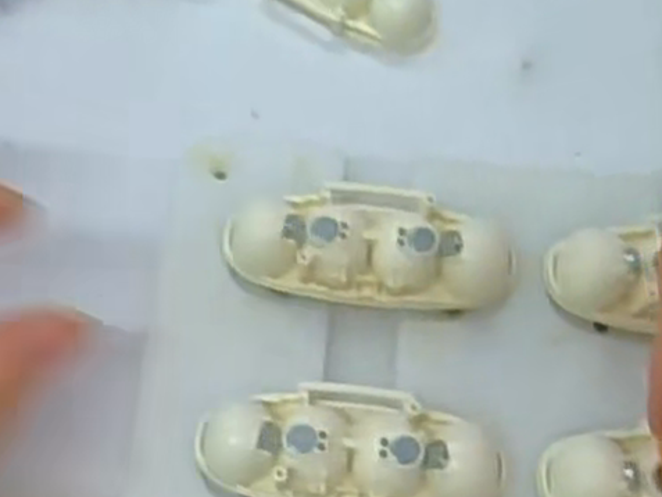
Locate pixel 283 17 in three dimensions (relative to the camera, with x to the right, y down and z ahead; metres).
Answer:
(-0.013, -0.063, 0.283)

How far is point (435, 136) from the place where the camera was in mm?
274

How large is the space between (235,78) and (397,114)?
0.04 m

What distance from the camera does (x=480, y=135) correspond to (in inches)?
10.79

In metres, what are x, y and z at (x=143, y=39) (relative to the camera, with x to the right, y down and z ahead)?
(-0.051, -0.057, 0.281)

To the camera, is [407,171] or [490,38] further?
[490,38]

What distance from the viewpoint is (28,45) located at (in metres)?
0.28

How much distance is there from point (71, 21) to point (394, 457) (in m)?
0.15

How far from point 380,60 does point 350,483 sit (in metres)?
0.12

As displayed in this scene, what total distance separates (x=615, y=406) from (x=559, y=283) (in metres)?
0.03

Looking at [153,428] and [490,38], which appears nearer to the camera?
[153,428]

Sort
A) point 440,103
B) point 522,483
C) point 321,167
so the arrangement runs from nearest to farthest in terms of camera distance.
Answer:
1. point 522,483
2. point 321,167
3. point 440,103

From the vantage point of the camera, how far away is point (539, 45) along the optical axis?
28.2 centimetres

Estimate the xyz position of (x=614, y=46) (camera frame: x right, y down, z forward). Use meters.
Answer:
(0.076, -0.054, 0.281)

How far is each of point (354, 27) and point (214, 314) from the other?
92mm

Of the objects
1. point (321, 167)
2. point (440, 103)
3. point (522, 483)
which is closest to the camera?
point (522, 483)

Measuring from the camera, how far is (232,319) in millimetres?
235

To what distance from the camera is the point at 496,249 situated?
0.23 metres

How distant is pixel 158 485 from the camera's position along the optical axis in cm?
22.4

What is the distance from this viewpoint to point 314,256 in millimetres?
228

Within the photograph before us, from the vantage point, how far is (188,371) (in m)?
0.23

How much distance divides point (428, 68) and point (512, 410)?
0.10m
